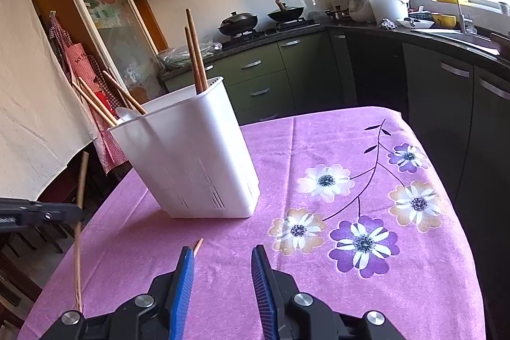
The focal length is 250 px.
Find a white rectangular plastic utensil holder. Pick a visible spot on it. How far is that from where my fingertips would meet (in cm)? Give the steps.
Where the fingertips would meet: pixel (221, 263), depth ≈ 12.9 cm
White rectangular plastic utensil holder: pixel (187, 149), depth ≈ 24.5 cm
Ahead = object depth − fingertip depth = 24.5 − 12.9 = 11.6 cm
Right of the fingertips ≈ -3.4 cm
Down from the fingertips ≈ -8.4 cm
Straight-line distance = √(ahead² + right² + down²) = √(11.6² + (-3.4)² + (-8.4)²) = 14.7 cm
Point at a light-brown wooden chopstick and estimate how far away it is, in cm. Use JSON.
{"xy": [105, 117], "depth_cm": 26.2}
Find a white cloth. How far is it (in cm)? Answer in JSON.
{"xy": [22, 88], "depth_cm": 79.9}
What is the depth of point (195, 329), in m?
0.204
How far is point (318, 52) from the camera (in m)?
1.415
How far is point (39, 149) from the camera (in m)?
0.890
